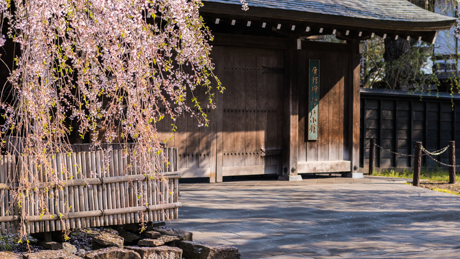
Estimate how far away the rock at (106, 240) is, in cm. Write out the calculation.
Edges: (92, 241), (124, 239)
Physical size ≈ 29.4 cm
Apparent size = √((124 − 92)² + (241 − 239)²) = 32 px
Focal length ≈ 560 px
Distance = focal length × physical size / apparent size = 560 × 29.4 / 32 = 514.5 cm
